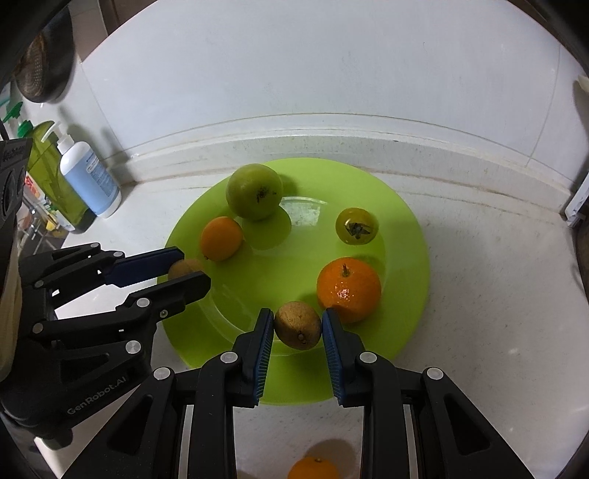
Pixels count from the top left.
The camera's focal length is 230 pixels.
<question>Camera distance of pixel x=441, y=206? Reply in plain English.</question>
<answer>The depth is 19.9 centimetres.</answer>
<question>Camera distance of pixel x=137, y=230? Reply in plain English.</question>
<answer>The depth is 23.8 centimetres.</answer>
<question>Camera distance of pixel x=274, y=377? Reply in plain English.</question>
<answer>The depth is 12.5 centimetres.</answer>
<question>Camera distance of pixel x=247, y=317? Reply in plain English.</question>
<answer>The depth is 15.9 centimetres.</answer>
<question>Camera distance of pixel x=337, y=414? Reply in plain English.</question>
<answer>The depth is 11.9 centimetres.</answer>
